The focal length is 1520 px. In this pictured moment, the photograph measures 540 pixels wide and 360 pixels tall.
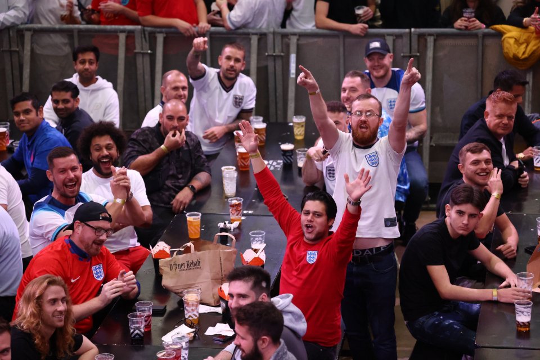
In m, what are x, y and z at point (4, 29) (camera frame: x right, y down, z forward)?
(-3.59, -2.04, 20.58)

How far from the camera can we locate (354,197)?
9.38 meters

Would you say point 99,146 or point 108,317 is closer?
point 108,317

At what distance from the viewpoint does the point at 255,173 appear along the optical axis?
35.0 feet

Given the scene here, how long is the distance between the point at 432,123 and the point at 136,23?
424cm

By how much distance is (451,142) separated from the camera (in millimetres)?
19906

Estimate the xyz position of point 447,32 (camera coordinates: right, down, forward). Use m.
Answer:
(2.26, -1.88, 19.37)

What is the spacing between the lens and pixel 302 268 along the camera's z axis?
10070 mm

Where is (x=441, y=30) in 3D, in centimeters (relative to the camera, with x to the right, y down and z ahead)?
(219, -191, 1939)

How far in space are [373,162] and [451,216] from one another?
0.66m

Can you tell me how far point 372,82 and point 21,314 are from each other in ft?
25.2

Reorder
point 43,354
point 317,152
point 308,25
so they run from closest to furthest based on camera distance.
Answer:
point 43,354 → point 317,152 → point 308,25

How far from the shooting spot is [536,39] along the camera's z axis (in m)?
18.5

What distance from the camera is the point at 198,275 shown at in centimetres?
1021

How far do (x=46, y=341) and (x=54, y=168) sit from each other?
9.97ft

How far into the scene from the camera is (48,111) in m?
17.2

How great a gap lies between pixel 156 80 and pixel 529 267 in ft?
35.2

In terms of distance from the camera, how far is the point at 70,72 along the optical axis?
68.7 ft

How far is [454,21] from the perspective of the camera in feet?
64.5

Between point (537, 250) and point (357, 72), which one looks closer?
point (537, 250)

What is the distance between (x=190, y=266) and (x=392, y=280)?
1.49m

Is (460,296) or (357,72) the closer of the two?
(460,296)

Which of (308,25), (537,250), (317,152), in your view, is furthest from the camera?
(308,25)
